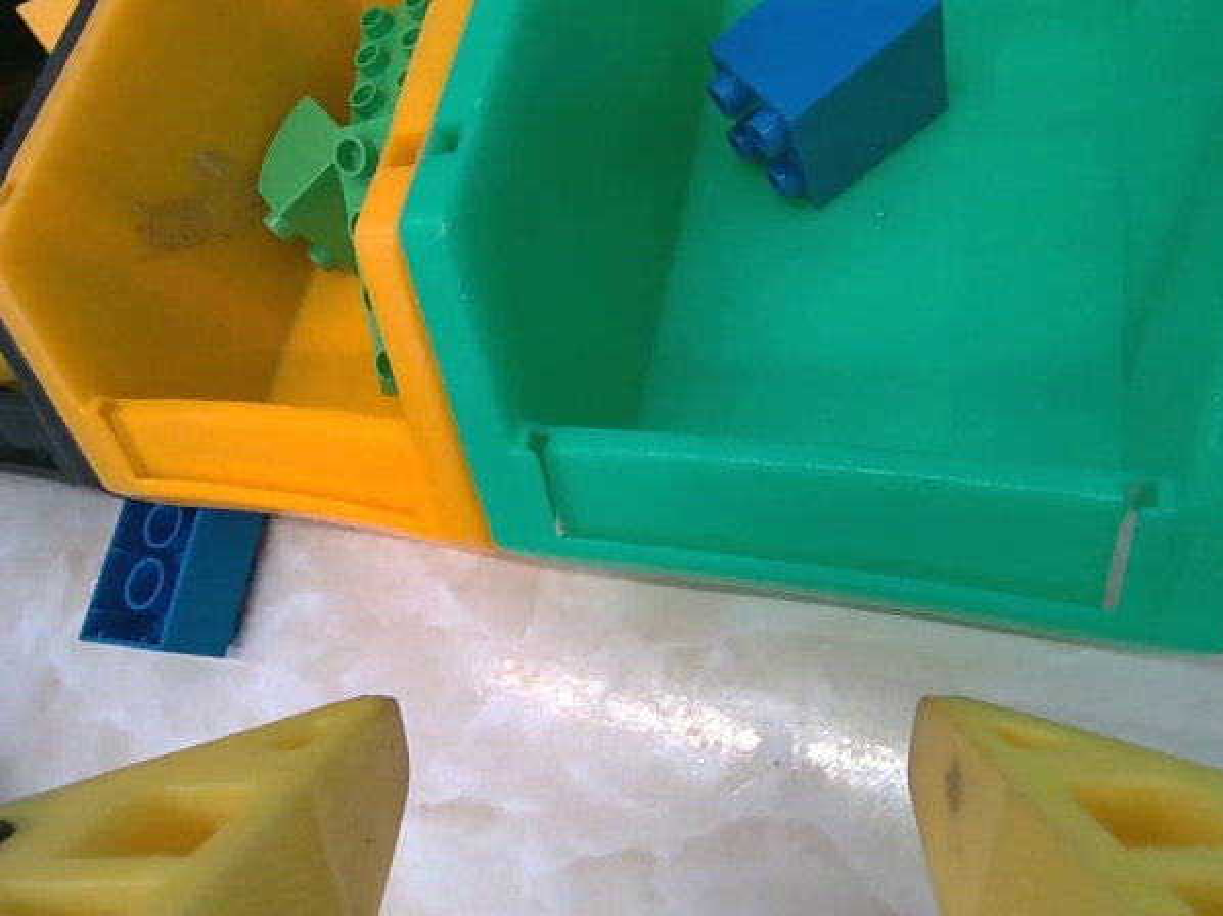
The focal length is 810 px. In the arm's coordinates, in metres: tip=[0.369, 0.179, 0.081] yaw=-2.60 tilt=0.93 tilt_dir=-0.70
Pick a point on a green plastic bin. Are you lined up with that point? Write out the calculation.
Green plastic bin: pixel (821, 528)
Where the gripper would land, going straight down: (802, 754)
Gap right in the picture ≈ 0.015 m
Gap up in the picture ≈ 0.032 m
Picture right, in the arm's axes = (cos(yaw), sin(yaw)) = (cos(-2.60), sin(-2.60)) = (-0.857, -0.516)
Picture up, in the arm's axes = (-sin(yaw), cos(yaw)) = (0.516, -0.857)
Move = gap right * picture right + gap up * picture up = 0.015 * (-0.857, -0.516) + 0.032 * (0.516, -0.857) = (0.004, -0.035) m
Target = tip + move = (0.369, 0.179) + (0.004, -0.035) = (0.373, 0.144) m
Distance to move = sqrt(0.004^2 + (-0.035)^2) = 0.035 m
Lined up (within 0.02 m)? 0.035 >= 0.02, so no
